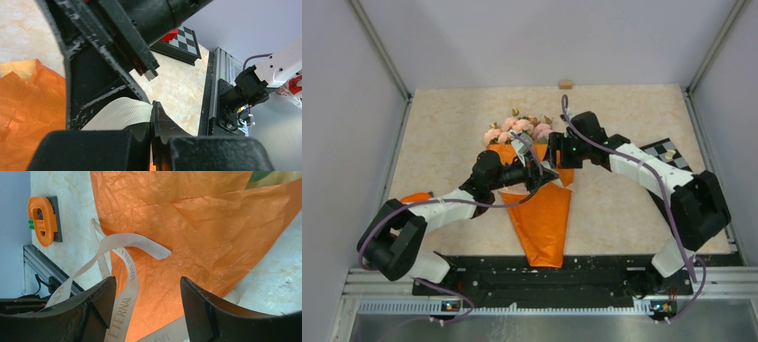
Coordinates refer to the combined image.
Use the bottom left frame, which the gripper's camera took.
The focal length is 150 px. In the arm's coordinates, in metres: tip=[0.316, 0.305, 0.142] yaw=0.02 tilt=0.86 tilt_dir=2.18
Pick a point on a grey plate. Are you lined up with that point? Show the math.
Grey plate: at (59, 236)
Where the gripper would land if lowered vertically: (184, 261)
Gap right in the image ≈ -0.383 m
Gap up in the image ≈ 0.023 m
Image right, in the arm's axes = (cos(yaw), sin(yaw)) = (cos(0.02), sin(0.02)) = (1.000, 0.020)
Image up, in the arm's axes = (-sin(yaw), cos(yaw)) = (-0.020, 1.000)
Move = gap right × image right + gap up × image up = -0.383 × (1.000, 0.020) + 0.023 × (-0.020, 1.000) = (-0.383, 0.015) m
Target = tip + move = (0.316, 0.305) + (-0.383, 0.015) = (-0.067, 0.320) m
Distance to move = √((-0.383)² + 0.015²) = 0.383 m
Lined up (within 0.02 m)? 0.383 ≥ 0.02, so no
